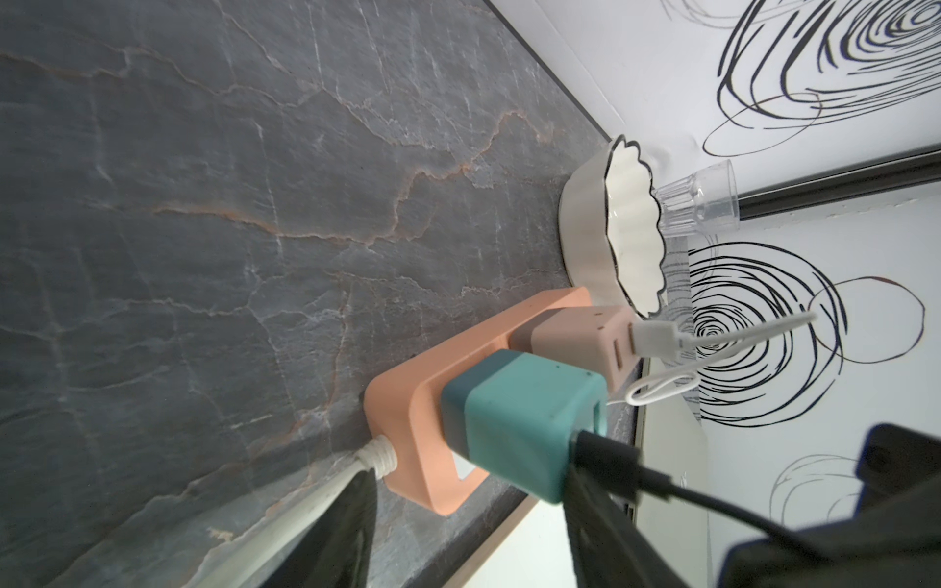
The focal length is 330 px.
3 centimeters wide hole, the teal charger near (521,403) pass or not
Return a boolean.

False

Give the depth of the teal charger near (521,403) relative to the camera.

Close to 10.2 centimeters.

